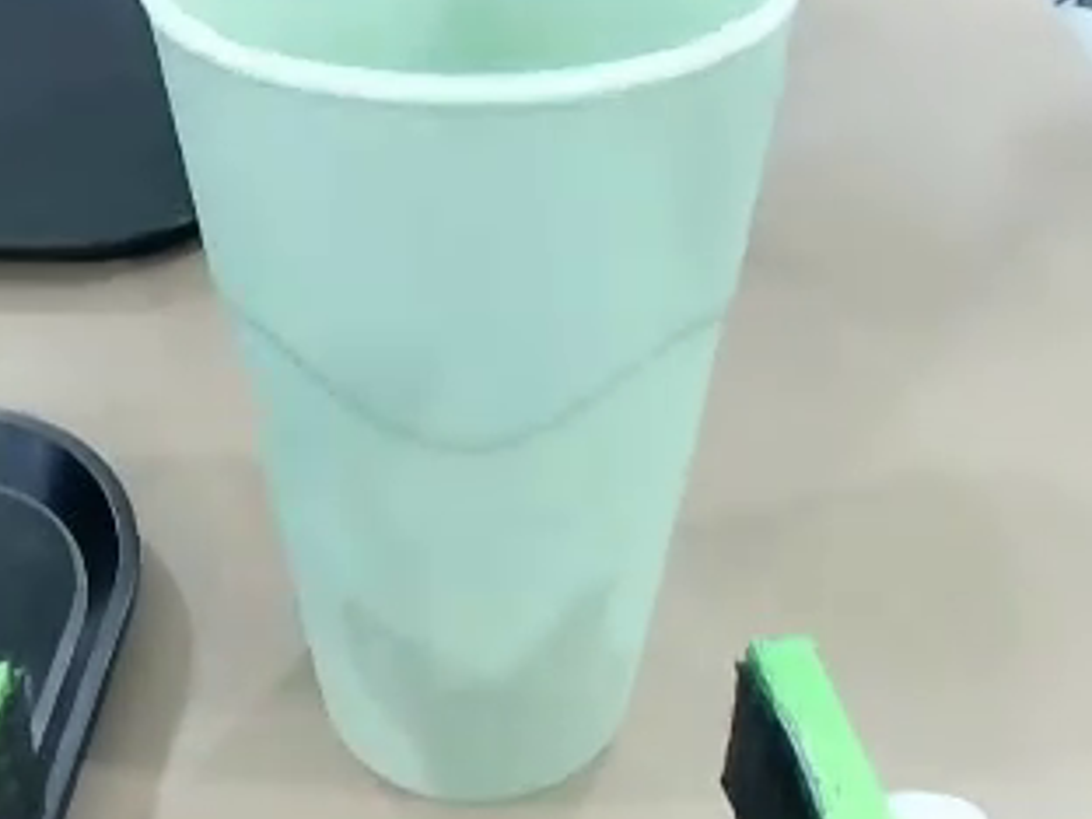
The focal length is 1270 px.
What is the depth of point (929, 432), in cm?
30.6
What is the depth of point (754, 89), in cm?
14.4
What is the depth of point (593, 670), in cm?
21.5
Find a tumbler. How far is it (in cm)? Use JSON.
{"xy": [474, 316], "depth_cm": 15.1}
